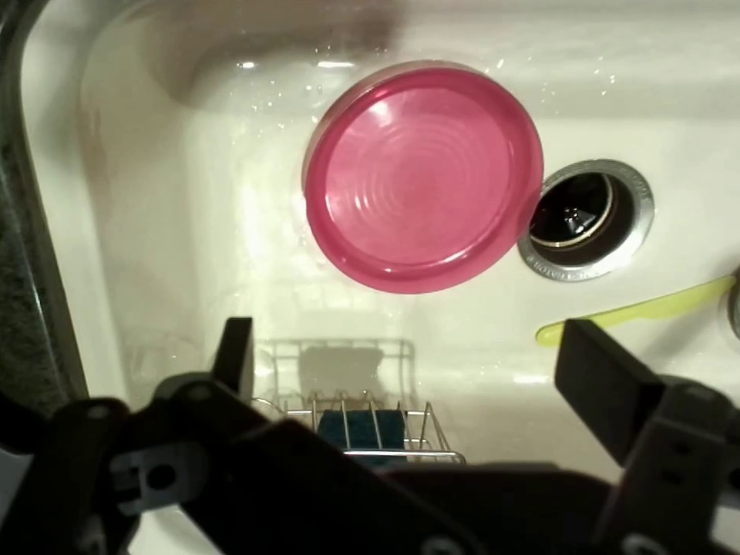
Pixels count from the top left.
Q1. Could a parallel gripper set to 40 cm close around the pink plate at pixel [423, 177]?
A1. yes

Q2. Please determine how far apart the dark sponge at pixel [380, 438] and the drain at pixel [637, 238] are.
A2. 28.4 cm

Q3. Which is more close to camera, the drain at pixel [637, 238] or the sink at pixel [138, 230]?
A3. the sink

